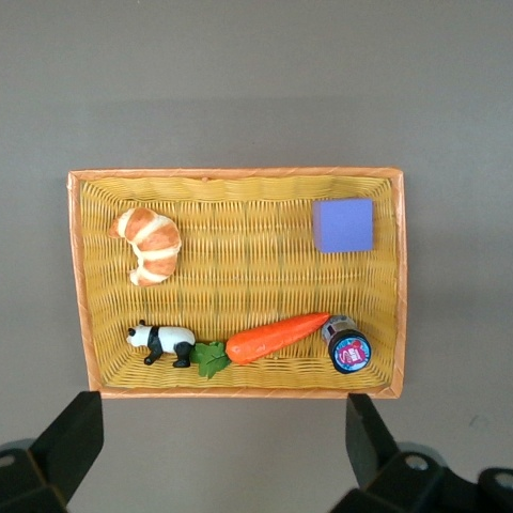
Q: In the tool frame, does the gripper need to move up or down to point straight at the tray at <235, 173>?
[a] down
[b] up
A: [b] up
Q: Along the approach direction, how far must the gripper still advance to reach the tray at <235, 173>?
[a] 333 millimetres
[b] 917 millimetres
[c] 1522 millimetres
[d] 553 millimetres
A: [a] 333 millimetres
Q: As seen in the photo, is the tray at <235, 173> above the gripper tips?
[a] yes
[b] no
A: [a] yes
